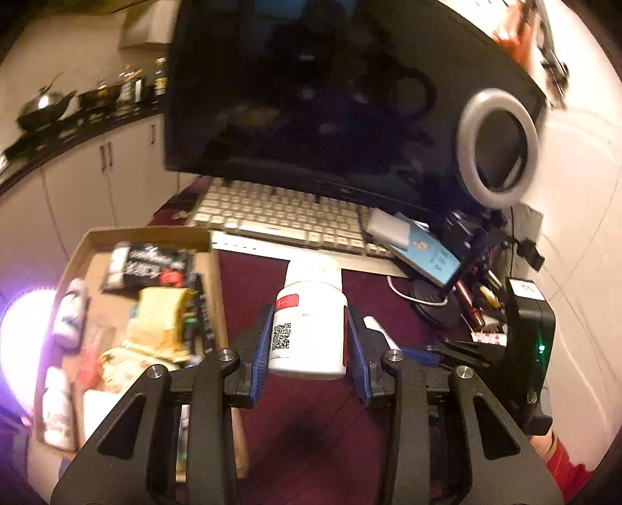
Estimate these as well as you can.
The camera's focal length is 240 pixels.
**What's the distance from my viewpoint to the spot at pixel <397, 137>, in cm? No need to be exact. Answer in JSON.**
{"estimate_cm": 36}

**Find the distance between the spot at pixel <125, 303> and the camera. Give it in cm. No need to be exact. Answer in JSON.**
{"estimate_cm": 22}

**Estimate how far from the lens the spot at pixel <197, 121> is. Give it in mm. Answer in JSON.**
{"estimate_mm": 336}

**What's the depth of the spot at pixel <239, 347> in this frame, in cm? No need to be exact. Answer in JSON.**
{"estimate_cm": 8}

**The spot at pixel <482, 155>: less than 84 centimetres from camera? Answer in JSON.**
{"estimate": true}

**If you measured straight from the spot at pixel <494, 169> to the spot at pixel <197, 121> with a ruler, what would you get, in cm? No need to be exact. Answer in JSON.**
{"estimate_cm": 60}

